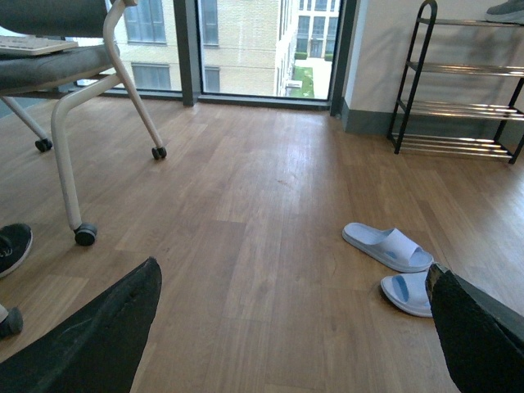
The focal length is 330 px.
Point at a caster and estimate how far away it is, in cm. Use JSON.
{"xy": [86, 232], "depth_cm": 81.6}
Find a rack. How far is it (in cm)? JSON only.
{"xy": [467, 146], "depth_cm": 141.4}
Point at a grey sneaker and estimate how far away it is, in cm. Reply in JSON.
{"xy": [17, 235], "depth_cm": 82.2}
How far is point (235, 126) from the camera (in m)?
1.578
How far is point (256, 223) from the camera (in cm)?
92.5
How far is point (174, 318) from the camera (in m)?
0.654
